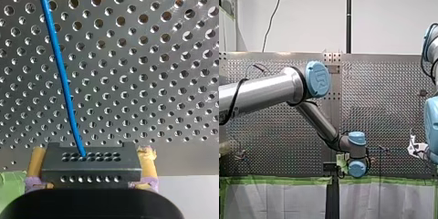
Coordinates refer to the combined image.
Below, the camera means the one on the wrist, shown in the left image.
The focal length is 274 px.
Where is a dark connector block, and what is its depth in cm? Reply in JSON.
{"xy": [90, 169], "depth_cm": 9.7}
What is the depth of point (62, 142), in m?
0.344
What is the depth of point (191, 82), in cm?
28.8
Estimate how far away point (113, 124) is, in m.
0.325
